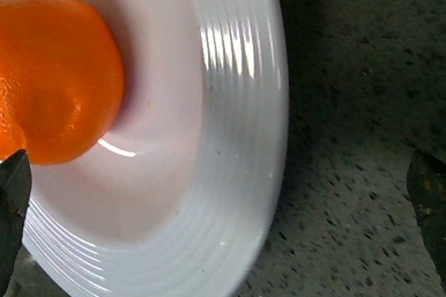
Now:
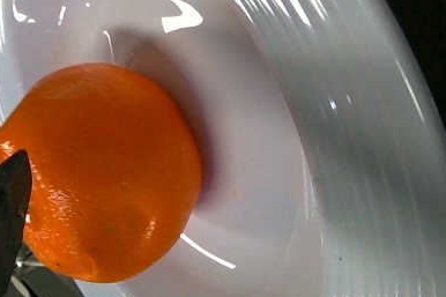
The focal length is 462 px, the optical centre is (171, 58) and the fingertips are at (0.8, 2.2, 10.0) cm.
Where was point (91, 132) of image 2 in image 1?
[35, 25]
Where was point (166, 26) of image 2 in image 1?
out of view
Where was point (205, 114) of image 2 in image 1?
[131, 38]
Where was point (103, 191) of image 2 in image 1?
[38, 69]
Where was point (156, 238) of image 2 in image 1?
[80, 123]
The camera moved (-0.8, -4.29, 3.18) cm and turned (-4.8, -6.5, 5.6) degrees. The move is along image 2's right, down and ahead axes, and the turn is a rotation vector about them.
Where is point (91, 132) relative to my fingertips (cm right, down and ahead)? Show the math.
Match in image 1: (35, 25)
Lens distortion: small
Without the rotation = (35, 25) rotated by (4.8, 6.5, -5.6) degrees = (85, -2)
Shift in y = -2 − 132 = -134 px
Pixels from centre = -2 − 58 = -60 px
Depth = (focal length × move down − pixels from centre × move ahead) / shift = (462 × (-4.29) − (-60) × 3.18) / (-134) = (-1981.98 − (-190.8)) / (-134) = -1791.18 / (-134) = 13.4 cm
Right of the camera = (x − centre x) × depth / focal length = (91 − 171) × 13.4 / 462 = -2.3 cm
Down from the camera = (y − centre y) × depth / focal length = (132 − 58) × 13.4 / 462 = 2.1 cm
From the fingertips = (right, down, depth) − fingertips = (-2.3, 2.1, 13.4) − (0.8, 2.2, 10.0) = (-3.1, -0.1, 3.4) cm
Between the fingers? no
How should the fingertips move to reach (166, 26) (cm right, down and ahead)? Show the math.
Match in image 1: out of view, so can't triangulate
Estimated depth ≈ 15.0 cm
Right of the camera = (x − centre x) × depth / focal length = (166 − 171) × 15.0 / 462 = -0.2 cm
Down from the camera = (y − centre y) × depth / focal length = (26 − 58) × 15.0 / 462 = -1.0 cm
From the fingertips = (right, down, depth) − fingertips = (-0.2, -1.0, 15.0) − (0.8, 2.2, 10.0) = (-1.0, -3.2, 5.0) cm
Between the fingers? no
